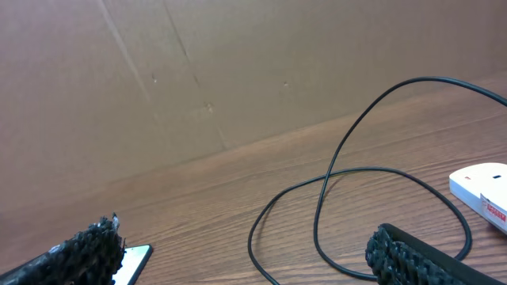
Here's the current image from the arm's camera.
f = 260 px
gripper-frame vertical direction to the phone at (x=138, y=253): Down.
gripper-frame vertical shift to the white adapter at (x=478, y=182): 8.6 cm down.
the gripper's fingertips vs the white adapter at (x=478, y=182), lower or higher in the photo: Lower.
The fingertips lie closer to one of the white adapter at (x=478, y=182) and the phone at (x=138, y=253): the white adapter.
